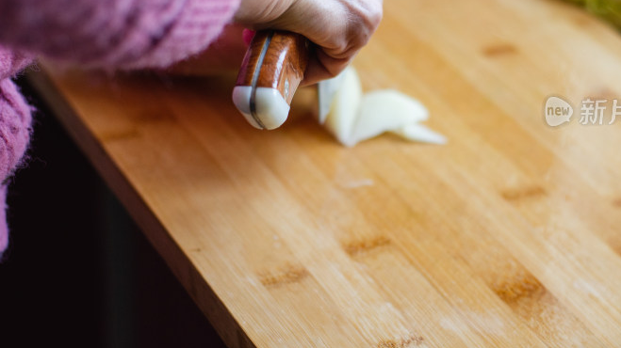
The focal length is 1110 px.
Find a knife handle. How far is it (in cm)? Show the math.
Pixel: (270, 77)
Edges: (253, 125), (287, 31)
Size in the image = √((287 − 253)² + (125 − 31)²) = 100 px
Actual size ≈ 5.0 cm
Depth = focal length × actual size / size in the image = 1110 × 5.0 / 100 = 55.5 cm
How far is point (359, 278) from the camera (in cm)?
63.2
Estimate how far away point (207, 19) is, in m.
0.512
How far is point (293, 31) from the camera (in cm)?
59.6
